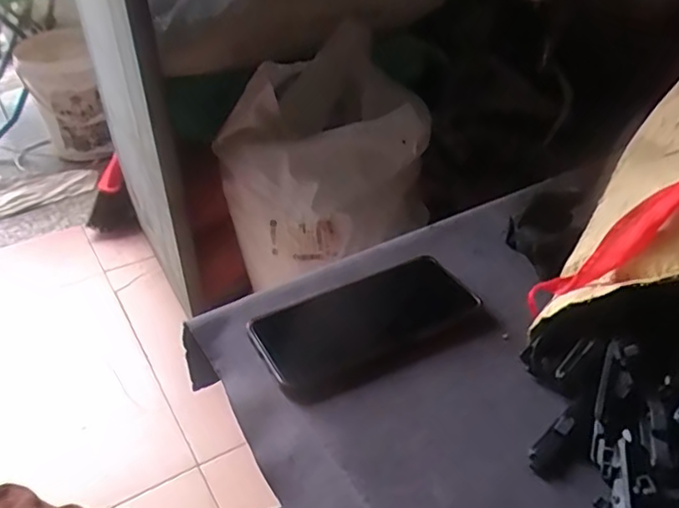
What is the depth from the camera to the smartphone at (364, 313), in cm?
45.6
